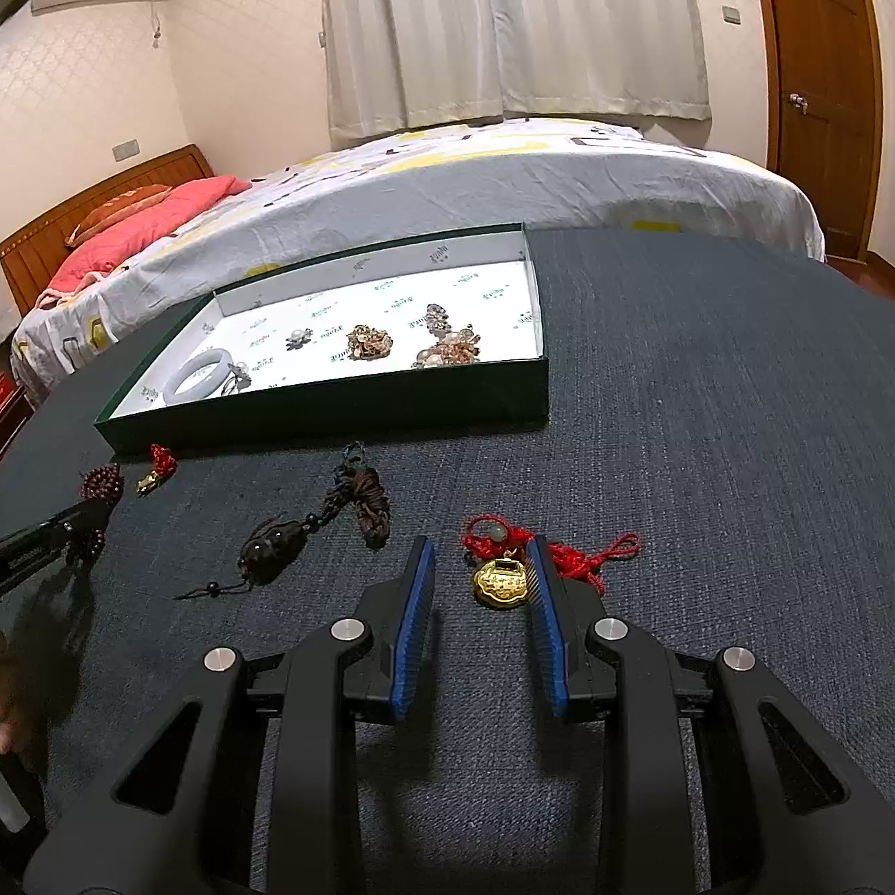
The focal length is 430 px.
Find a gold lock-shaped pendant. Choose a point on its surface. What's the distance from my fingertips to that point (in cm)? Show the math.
Where the fingertips would meet: pixel (483, 561), depth ≈ 12.9 cm
Gold lock-shaped pendant: pixel (502, 584), depth ≈ 13.9 cm
Ahead = object depth − fingertip depth = 13.9 − 12.9 = 1.0 cm
Right of the fingertips ≈ 0.6 cm
Down from the fingertips ≈ 1.1 cm
Straight-line distance = √(ahead² + right² + down²) = √(1.0² + 0.6² + 1.1²) = 1.6 cm
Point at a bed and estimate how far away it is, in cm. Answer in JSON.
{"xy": [481, 179], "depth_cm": 46.5}
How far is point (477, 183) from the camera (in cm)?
46.8
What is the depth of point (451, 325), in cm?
27.7
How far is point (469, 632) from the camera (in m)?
0.135
